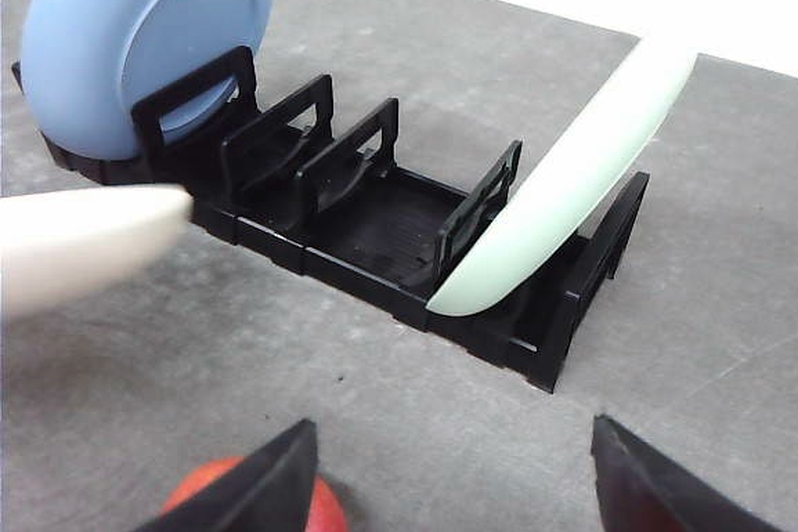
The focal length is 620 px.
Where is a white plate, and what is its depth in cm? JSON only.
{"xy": [598, 148], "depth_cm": 23.8}
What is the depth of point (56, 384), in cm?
33.4
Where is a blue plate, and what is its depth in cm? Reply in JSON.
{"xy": [118, 28], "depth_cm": 33.7}
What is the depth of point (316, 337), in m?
0.368
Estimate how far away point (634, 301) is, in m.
0.404
